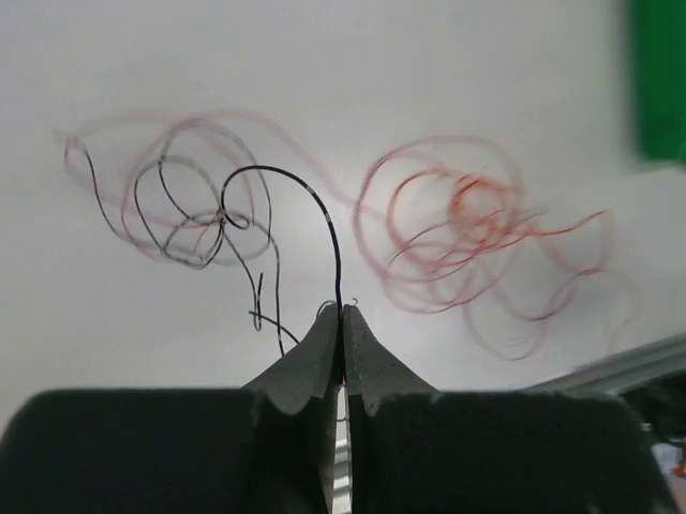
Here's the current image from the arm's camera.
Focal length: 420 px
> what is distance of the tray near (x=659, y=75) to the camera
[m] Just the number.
0.432
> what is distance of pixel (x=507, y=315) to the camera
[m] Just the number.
0.439
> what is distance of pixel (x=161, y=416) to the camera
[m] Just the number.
0.032
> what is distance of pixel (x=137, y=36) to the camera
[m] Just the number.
0.350
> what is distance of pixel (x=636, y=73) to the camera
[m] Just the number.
0.440
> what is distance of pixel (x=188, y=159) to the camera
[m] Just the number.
0.368
